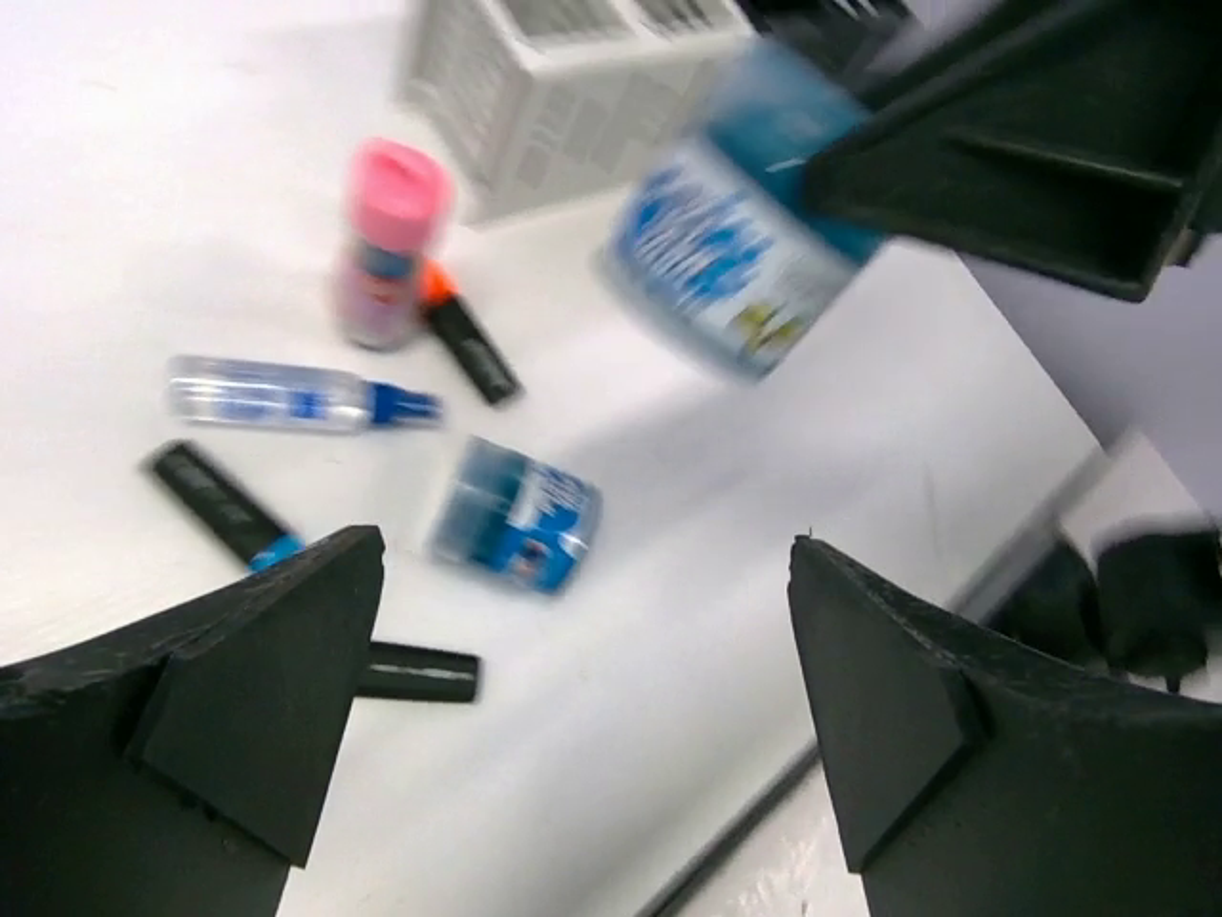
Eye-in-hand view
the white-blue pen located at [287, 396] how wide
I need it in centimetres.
3.3 centimetres
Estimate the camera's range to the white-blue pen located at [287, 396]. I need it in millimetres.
376 millimetres
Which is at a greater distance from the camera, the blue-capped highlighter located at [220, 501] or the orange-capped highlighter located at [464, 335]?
the orange-capped highlighter
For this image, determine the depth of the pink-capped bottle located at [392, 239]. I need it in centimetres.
34.9 centimetres
